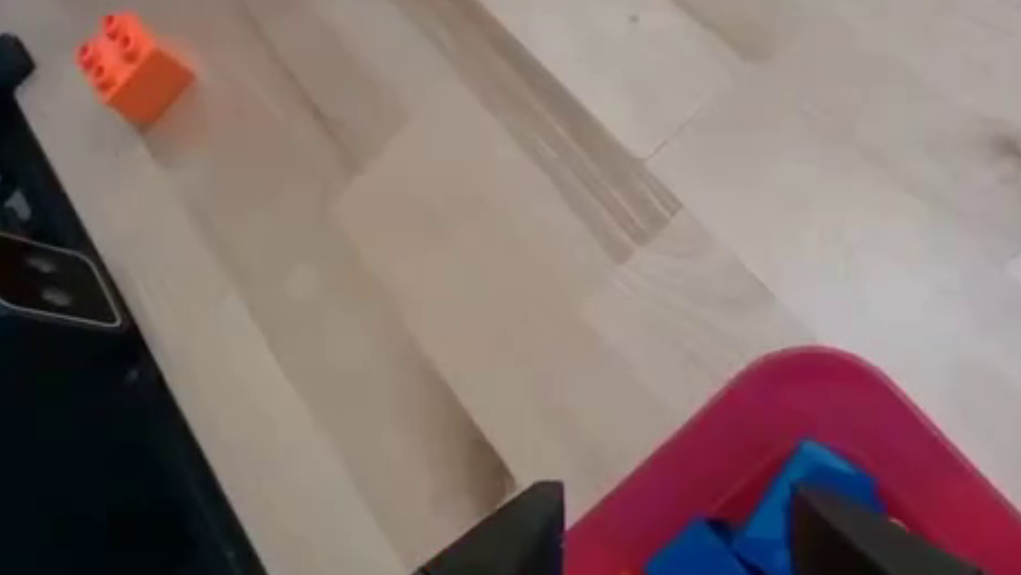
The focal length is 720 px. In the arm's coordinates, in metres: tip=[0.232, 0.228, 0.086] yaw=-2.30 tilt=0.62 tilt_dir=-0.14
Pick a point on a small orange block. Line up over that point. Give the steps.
Small orange block: at (138, 76)
Where the gripper would land: (750, 498)
Gap right in the image ≈ -0.245 m
Gap up in the image ≈ 0.165 m
Image right, in the arm's axes = (cos(yaw), sin(yaw)) = (cos(-2.30), sin(-2.30)) = (-0.666, -0.746)
Image up, in the arm's axes = (-sin(yaw), cos(yaw)) = (0.746, -0.666)
Move = gap right × image right + gap up × image up = -0.245 × (-0.666, -0.746) + 0.165 × (0.746, -0.666) = (0.286, 0.073) m
Target = tip + move = (0.232, 0.228) + (0.286, 0.073) = (0.518, 0.301) m
Distance to move = √(0.286² + 0.073²) = 0.295 m
Lined up before moving (within 0.02 m)? 0.295 ≥ 0.02, so no
